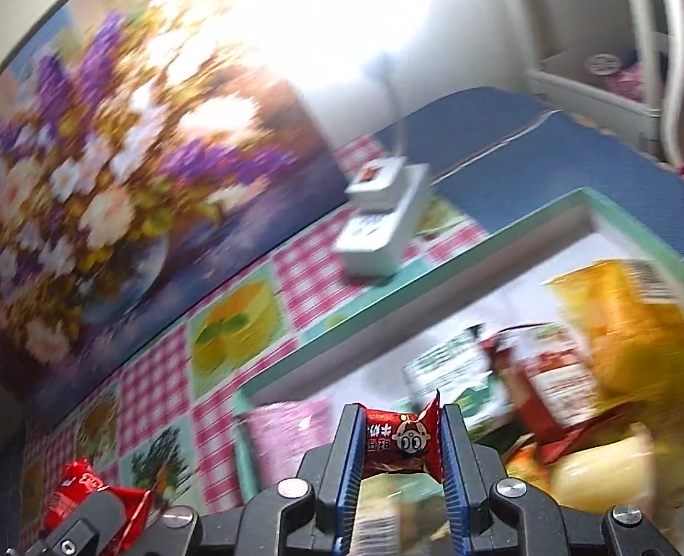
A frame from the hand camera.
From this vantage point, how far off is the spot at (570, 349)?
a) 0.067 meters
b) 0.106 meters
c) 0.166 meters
c) 0.166 meters
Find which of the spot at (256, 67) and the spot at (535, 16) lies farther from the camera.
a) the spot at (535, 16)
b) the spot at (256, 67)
a) the spot at (535, 16)
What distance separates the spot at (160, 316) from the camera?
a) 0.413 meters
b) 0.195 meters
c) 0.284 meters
a) 0.413 meters
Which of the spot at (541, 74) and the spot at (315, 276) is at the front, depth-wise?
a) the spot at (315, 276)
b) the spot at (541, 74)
a) the spot at (315, 276)
